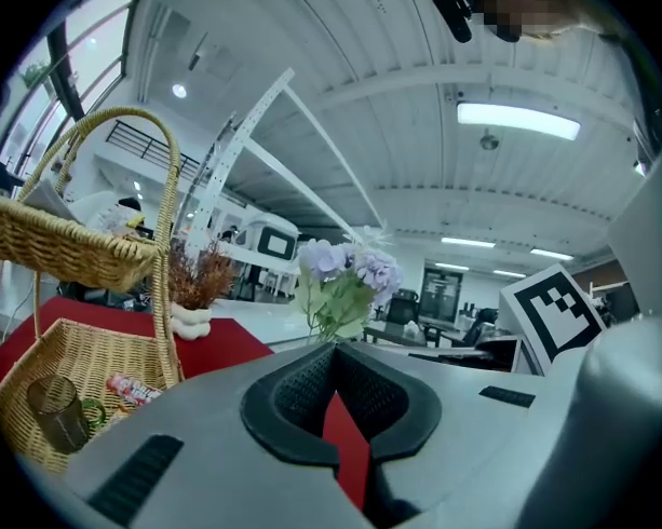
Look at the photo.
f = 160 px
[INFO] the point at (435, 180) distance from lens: 216.3 cm
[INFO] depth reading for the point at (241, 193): 103.9 cm
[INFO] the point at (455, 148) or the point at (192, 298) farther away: the point at (455, 148)
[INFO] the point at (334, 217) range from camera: 110.5 cm
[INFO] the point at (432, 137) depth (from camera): 145.9 cm
